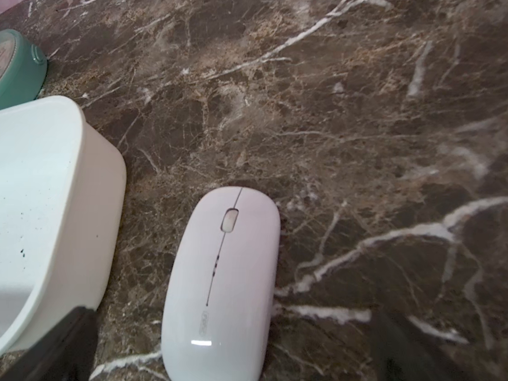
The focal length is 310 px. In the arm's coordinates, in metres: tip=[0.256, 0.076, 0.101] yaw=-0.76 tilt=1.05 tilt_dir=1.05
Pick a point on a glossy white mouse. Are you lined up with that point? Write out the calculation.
Glossy white mouse: at (220, 286)
Where the gripper would land if it went straight down: (293, 333)
Gap right in the picture ≈ -0.030 m
Gap up in the picture ≈ 0.020 m
Picture right, in the arm's axes = (cos(yaw), sin(yaw)) = (cos(-0.76), sin(-0.76)) = (0.725, -0.689)
Picture up, in the arm's axes = (-sin(yaw), cos(yaw)) = (0.689, 0.725)
Move = gap right × picture right + gap up × picture up = -0.030 × (0.725, -0.689) + 0.020 × (0.689, 0.725) = (-0.008, 0.035) m
Target = tip + move = (0.256, 0.076) + (-0.008, 0.035) = (0.248, 0.111) m
Distance to move = √((-0.008)² + 0.035²) = 0.036 m
Lined up (within 0.02 m)? 0.036 ≥ 0.02, so no
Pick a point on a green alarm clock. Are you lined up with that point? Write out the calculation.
Green alarm clock: at (0, 76)
Where the gripper would land if it went straight down: (293, 333)
Gap right in the picture ≈ -0.299 m
Gap up in the picture ≈ 0.237 m
Picture right, in the arm's axes = (cos(yaw), sin(yaw)) = (cos(-0.76), sin(-0.76)) = (0.725, -0.689)
Picture up, in the arm's axes = (-sin(yaw), cos(yaw)) = (0.689, 0.725)
Move = gap right × picture right + gap up × picture up = -0.299 × (0.725, -0.689) + 0.237 × (0.689, 0.725) = (-0.053, 0.378) m
Target = tip + move = (0.256, 0.076) + (-0.053, 0.378) = (0.203, 0.454) m
Distance to move = √((-0.053)² + 0.378²) = 0.382 m
Lined up (within 0.02 m)? 0.382 ≥ 0.02, so no
